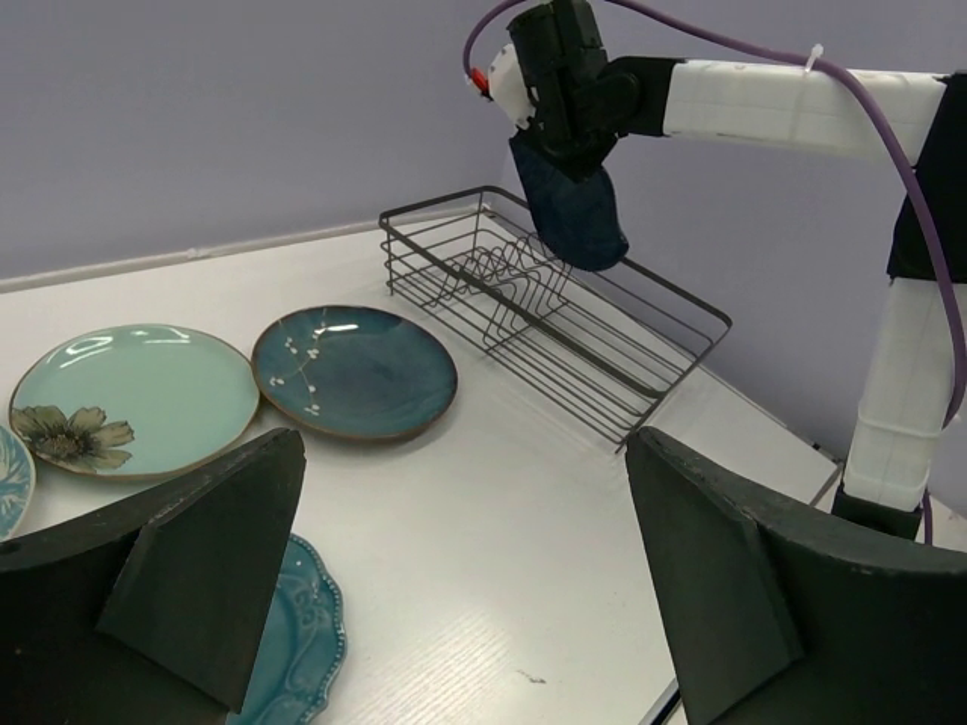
Sliding the teal scalloped plate at <299, 657> straight sideways out of the frame, which way is the longer trip, left or right?
Answer:
right
Suppose a robot drags the pale mint plate at <132, 401> a little to the right. Relative to the image, is that toward the centre or away from the centre?
Answer:
toward the centre
Suppose the left side of the image were blacked out. Would the pale mint plate at <132, 401> be hidden?
Answer:
yes
